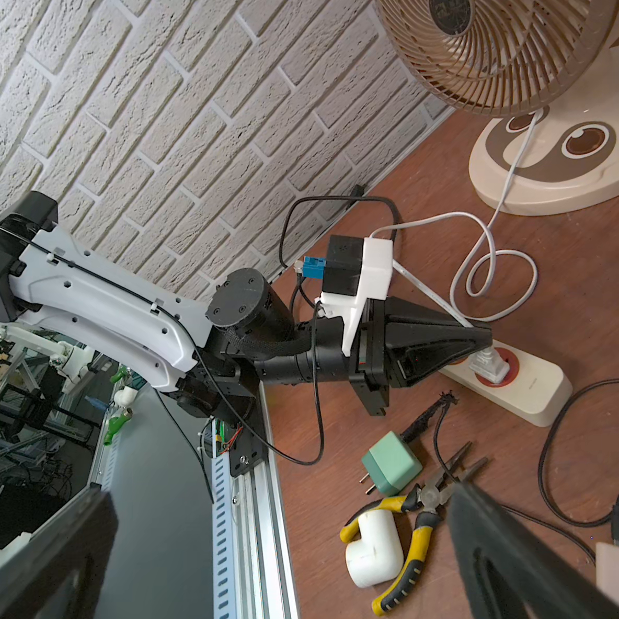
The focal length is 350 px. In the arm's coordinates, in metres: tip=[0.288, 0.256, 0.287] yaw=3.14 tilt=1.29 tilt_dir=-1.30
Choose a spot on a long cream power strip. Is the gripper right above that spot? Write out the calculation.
Long cream power strip: at (536, 393)
Going straight down, the gripper lands at: (555, 594)
Error right in the picture ≈ 0.046 m, ignoring height (the point only appears left of the landing spot because of the viewpoint)
Error up in the picture ≈ 0.119 m
Picture right, in the arm's axes = (cos(yaw), sin(yaw)) = (cos(3.14), sin(3.14)) = (-1.000, 0.002)
Picture up, in the arm's axes = (-sin(yaw), cos(yaw)) = (-0.002, -1.000)
Move = error right · picture right + error up · picture up = 0.046 · (-1.000, 0.002) + 0.119 · (-0.002, -1.000) = (-0.046, -0.119) m
Target = tip + move = (0.288, 0.256) + (-0.046, -0.119) = (0.242, 0.137) m
Distance to move = √((-0.046)² + (-0.119)²) = 0.128 m
Lined up (within 0.02 m)? 0.128 ≥ 0.02, so no
